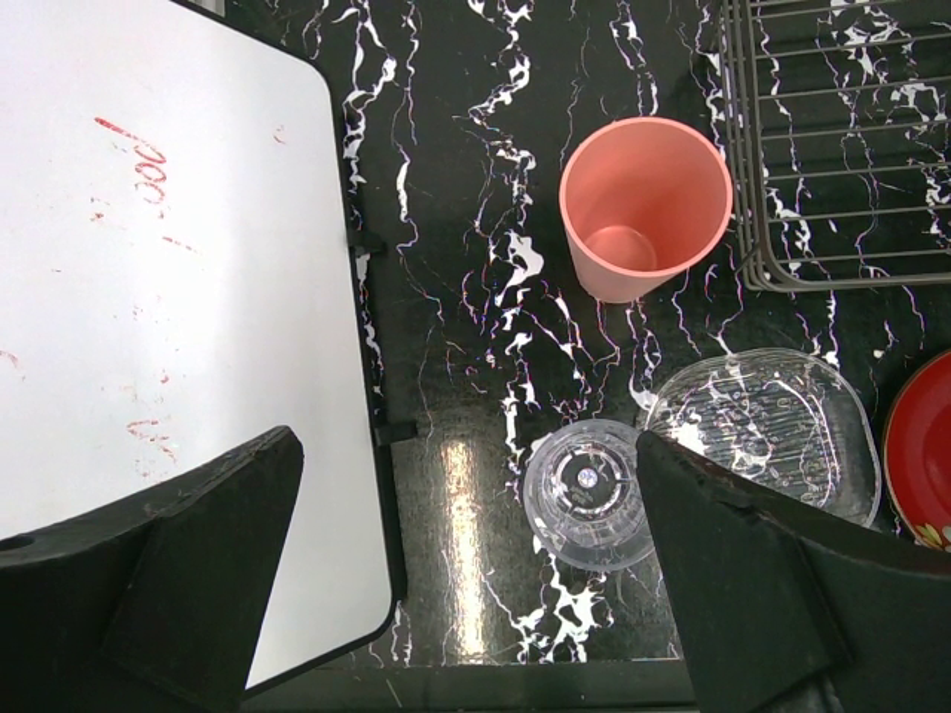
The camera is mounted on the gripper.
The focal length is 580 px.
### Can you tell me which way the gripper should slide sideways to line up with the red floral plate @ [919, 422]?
Right

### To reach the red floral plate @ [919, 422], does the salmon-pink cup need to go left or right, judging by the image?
Right

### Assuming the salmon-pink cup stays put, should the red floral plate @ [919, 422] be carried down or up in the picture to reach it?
Up

